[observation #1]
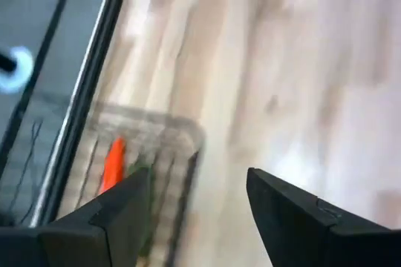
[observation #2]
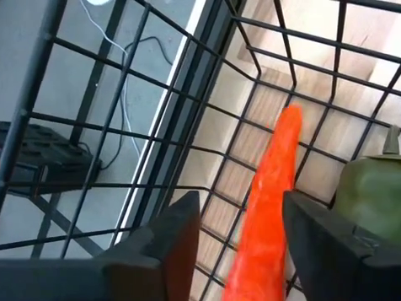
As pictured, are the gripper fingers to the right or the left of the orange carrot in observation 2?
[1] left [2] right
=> 1
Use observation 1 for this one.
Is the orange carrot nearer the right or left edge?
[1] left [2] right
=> 1
